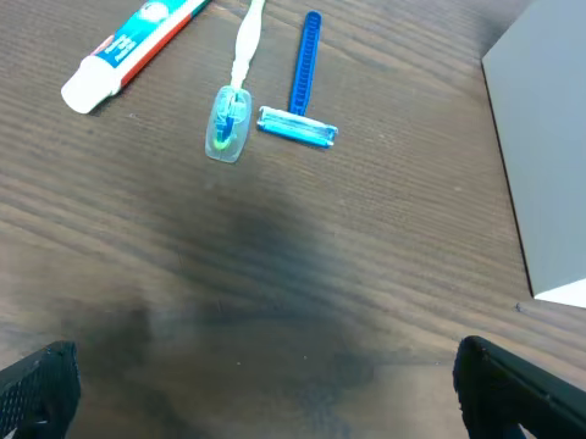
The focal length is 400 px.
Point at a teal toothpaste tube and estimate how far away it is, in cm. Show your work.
Location: (125, 53)
Endpoints: (117, 31), (147, 61)
Size in the image = sqrt((147 - 117)^2 + (61 - 31)^2) = 42 px
True size: about 2.1 cm
Distance from the camera = focal length * true size / size in the image = 400 * 2.1 / 42 = 20.0 cm
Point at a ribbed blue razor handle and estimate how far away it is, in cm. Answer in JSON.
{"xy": [311, 29], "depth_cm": 26.2}
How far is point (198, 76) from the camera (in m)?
0.23
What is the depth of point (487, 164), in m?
0.25
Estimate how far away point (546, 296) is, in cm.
21.3
